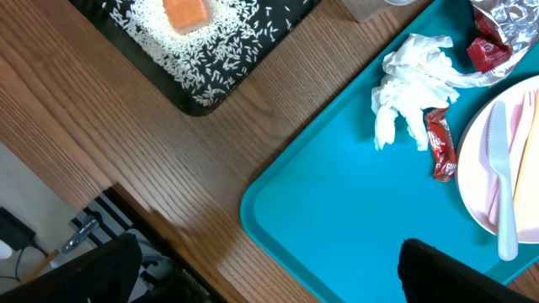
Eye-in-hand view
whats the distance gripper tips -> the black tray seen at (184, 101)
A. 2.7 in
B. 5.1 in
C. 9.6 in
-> C. 9.6 in
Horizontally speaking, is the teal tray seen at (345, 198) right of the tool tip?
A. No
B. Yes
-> B. Yes
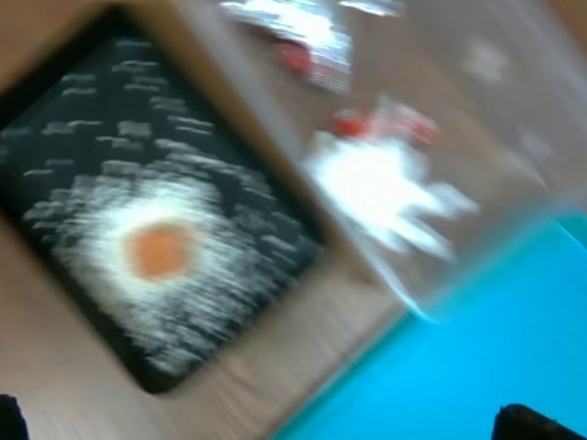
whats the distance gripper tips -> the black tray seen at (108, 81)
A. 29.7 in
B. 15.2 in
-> B. 15.2 in
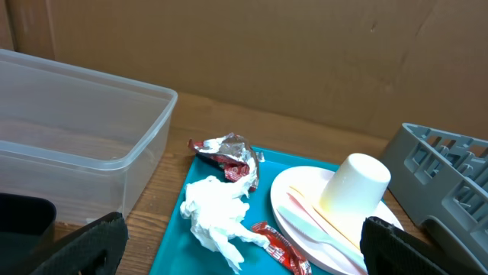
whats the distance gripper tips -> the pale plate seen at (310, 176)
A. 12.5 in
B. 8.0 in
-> A. 12.5 in
